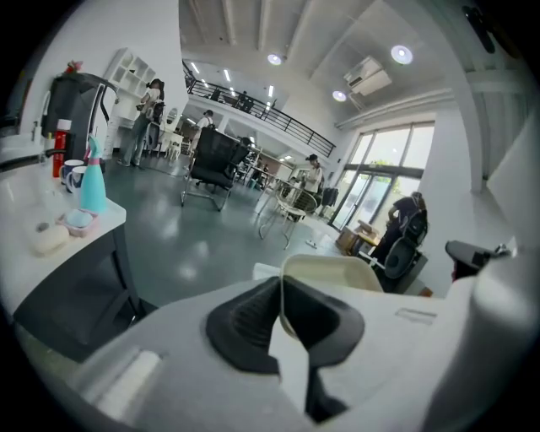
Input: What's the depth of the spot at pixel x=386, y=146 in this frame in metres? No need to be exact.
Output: About 3.1 m.
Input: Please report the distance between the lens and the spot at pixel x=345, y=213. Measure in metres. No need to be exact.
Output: About 4.1 m.
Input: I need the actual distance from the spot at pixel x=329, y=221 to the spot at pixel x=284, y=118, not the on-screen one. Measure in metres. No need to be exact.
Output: About 4.5 m.
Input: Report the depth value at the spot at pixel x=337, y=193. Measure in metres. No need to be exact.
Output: About 4.3 m.
